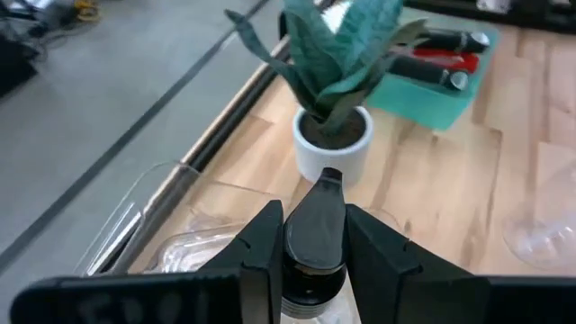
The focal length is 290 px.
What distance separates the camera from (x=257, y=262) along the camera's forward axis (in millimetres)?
63

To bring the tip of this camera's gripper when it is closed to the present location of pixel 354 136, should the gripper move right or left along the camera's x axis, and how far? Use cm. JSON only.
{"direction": "right", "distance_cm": 6.6}

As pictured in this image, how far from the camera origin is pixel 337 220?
9.7 cm

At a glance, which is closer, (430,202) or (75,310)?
(75,310)

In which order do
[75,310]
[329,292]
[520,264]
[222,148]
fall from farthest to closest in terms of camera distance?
[222,148] > [520,264] > [329,292] > [75,310]

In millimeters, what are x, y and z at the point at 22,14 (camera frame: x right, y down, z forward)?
(-2208, -1234, 2380)

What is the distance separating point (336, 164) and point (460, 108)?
19.2 cm

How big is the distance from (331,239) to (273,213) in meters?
0.020

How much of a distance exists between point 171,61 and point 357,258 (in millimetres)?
2361

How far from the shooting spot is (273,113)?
0.479 meters

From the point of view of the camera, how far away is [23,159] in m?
1.710

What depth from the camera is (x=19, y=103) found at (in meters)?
2.008

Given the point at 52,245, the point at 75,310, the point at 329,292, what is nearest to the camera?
the point at 75,310

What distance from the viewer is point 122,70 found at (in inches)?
83.33

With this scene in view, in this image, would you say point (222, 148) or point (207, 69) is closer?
point (222, 148)

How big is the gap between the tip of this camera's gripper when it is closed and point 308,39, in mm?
225

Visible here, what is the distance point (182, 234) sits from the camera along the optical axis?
1.225 ft

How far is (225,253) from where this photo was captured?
2.64 inches

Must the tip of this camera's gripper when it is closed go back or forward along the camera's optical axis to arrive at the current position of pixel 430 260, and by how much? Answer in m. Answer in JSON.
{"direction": "back", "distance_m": 0.045}

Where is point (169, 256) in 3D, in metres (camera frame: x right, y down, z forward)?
(-0.149, 0.113, 0.356)

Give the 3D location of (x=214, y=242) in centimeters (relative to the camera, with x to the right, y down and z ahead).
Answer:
(-9.5, 9.7, 36.3)

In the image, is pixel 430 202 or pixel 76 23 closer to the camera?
pixel 430 202

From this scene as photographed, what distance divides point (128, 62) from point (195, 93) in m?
0.721

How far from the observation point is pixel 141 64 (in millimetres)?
2138

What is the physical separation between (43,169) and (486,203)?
211.4 cm

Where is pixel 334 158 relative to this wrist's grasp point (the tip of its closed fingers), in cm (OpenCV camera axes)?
(4.0, -2.6, 22.6)

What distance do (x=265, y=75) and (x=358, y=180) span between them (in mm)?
262
